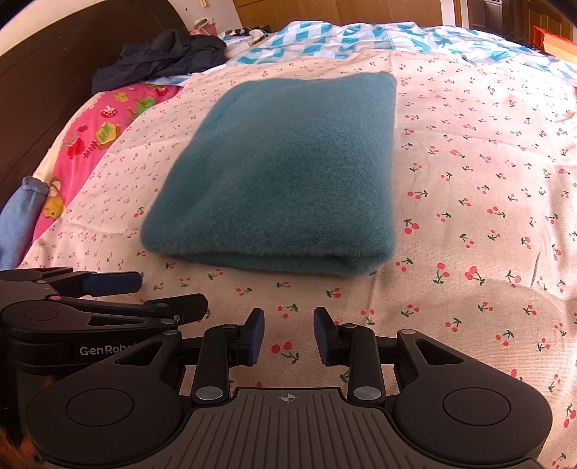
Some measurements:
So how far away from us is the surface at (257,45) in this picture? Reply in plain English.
Looking through the camera, the surface at (257,45) is about 87.5cm away.

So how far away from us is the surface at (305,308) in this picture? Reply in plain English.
Looking through the camera, the surface at (305,308) is about 18.5cm away.

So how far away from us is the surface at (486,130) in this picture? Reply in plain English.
Looking through the camera, the surface at (486,130) is about 25.3cm away.

